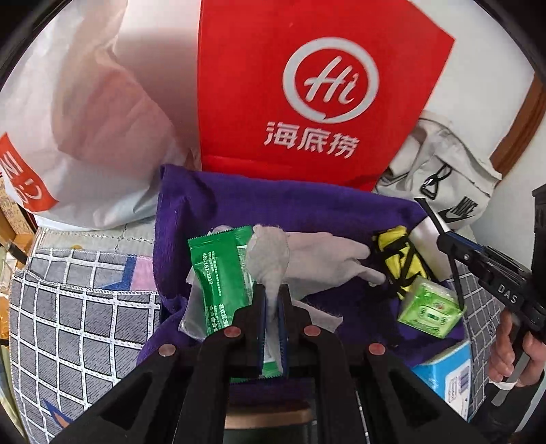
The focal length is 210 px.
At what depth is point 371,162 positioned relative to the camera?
0.212 m

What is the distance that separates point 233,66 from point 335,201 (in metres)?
0.186

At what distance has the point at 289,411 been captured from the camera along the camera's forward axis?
3.79 inches

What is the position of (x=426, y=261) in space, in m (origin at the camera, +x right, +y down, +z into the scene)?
(0.206, 0.031, 0.218)

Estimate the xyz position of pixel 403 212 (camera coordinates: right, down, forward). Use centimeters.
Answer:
(19.3, -3.6, 25.6)

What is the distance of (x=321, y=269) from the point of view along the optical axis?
157 mm

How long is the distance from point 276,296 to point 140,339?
13.7cm

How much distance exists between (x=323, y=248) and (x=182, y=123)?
0.634 ft

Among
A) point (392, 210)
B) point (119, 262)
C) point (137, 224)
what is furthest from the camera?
point (392, 210)

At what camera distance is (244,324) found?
8.3cm

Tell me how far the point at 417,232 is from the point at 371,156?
0.113 m

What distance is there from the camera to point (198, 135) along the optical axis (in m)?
0.201

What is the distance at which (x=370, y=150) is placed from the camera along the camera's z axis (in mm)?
198

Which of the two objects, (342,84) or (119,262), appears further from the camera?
(119,262)

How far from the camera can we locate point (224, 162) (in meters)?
0.213

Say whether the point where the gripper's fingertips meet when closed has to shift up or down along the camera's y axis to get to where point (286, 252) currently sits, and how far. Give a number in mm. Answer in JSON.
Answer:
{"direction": "up", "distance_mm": 26}

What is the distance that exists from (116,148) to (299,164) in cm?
17.9

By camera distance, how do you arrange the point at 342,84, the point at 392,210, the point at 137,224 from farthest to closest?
the point at 392,210 → the point at 137,224 → the point at 342,84

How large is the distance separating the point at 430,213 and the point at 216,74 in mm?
242

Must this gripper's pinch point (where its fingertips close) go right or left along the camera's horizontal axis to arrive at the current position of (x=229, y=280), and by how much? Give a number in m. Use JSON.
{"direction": "left", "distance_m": 0.031}

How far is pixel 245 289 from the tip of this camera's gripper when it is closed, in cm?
3.4

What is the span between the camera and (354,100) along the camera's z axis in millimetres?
148

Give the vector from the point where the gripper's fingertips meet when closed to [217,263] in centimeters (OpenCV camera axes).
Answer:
(-4.2, -1.4, 3.3)

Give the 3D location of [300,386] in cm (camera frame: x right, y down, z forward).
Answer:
(2.4, 11.5, 13.1)

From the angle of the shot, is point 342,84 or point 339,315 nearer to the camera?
point 342,84

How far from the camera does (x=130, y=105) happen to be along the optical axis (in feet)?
0.377

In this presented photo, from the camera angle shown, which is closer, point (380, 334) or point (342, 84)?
point (342, 84)
